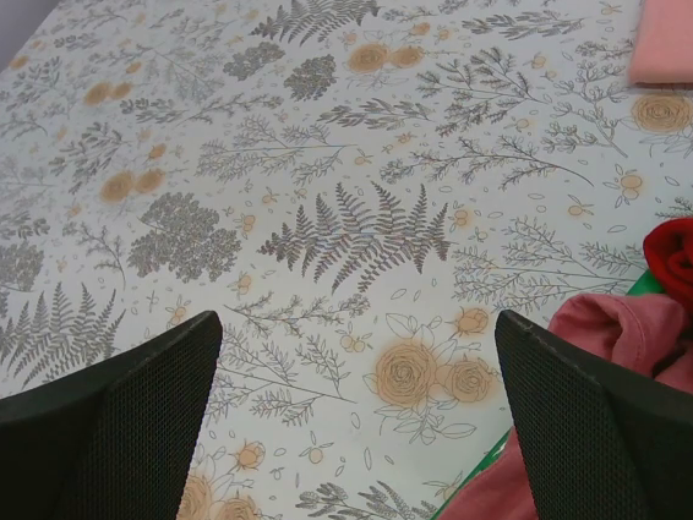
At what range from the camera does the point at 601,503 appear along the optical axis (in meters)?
0.082

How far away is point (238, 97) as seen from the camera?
19.94 inches

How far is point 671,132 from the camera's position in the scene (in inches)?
12.88

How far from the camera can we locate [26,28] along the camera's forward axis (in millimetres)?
793

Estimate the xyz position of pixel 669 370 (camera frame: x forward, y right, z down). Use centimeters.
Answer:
(20.4, 14.1, 4.8)

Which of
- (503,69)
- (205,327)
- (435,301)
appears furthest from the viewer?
(503,69)

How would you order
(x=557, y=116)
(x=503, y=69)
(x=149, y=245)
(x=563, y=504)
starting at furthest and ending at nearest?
(x=149, y=245) > (x=503, y=69) > (x=557, y=116) > (x=563, y=504)

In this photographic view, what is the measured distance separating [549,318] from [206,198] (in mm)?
313

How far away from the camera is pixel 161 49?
60.4 cm

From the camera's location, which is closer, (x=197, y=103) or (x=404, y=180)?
(x=404, y=180)

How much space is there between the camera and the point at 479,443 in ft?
0.913

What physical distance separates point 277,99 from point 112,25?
1.202 feet

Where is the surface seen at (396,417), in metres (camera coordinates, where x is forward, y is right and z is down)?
(0.301, 0.031, 0.099)

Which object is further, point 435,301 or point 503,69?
point 503,69

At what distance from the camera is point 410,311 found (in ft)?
1.086

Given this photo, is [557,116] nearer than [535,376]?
No

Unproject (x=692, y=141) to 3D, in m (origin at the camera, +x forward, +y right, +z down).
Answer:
(0.319, 0.238, -0.082)

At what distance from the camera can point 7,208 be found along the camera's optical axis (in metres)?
0.549

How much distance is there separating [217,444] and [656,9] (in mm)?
450

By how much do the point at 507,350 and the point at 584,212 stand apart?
0.227m

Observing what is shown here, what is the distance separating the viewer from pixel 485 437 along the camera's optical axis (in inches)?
10.98

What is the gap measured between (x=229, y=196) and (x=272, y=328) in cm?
14.5

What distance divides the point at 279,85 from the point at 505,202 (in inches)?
10.76
